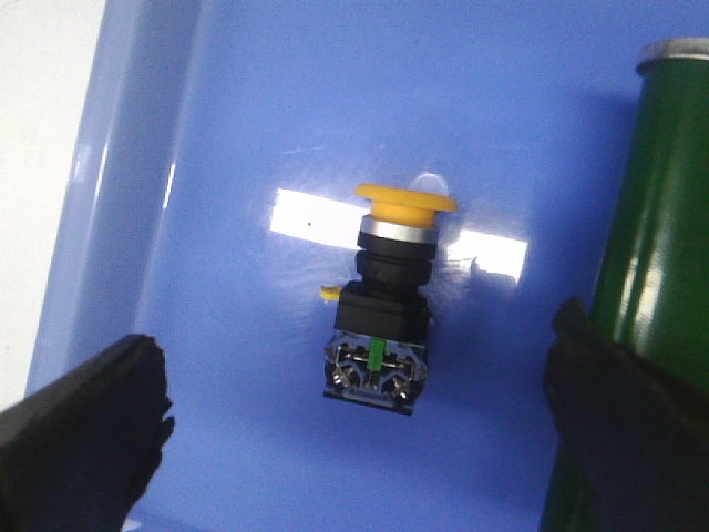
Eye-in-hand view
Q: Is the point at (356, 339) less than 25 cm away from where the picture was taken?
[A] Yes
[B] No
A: [A] Yes
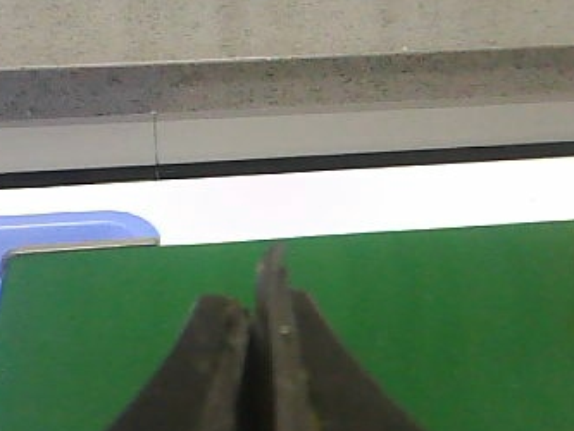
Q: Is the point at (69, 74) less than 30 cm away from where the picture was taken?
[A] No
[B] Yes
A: [A] No
